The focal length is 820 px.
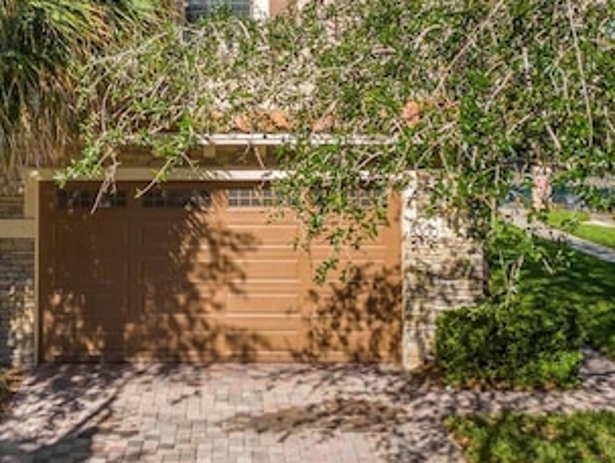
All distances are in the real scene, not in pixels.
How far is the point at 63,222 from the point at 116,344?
1.88 m

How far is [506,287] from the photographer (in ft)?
18.2

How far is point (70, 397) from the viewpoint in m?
10.2

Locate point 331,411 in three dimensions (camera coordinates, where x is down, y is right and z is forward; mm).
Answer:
(2086, 256, 10077)

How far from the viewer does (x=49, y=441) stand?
8768 mm

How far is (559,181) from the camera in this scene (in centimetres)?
476

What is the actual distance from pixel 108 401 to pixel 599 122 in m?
7.17

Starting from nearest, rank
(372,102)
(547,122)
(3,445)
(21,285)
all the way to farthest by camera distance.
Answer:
(547,122), (372,102), (3,445), (21,285)

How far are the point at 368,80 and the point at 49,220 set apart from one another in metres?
6.62

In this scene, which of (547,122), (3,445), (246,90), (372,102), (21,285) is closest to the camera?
(547,122)

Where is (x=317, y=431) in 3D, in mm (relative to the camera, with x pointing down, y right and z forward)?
(2169, 82, 9410)

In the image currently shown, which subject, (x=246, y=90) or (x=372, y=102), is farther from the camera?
(x=246, y=90)

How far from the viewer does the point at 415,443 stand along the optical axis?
30.1 feet

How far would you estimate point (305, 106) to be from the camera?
6.72 meters

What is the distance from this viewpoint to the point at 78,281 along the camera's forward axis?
11.4 meters

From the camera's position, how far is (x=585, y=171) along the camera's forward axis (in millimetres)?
4677

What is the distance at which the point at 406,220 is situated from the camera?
11274mm

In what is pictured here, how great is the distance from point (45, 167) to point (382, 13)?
5.71m

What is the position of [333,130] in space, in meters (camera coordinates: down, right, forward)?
(-0.76, 0.19, 6.15)

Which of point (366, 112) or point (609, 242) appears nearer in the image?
point (366, 112)

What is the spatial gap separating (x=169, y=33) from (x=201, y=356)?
5577 mm

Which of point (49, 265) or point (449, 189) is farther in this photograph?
point (49, 265)

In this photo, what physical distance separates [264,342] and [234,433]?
2705 mm
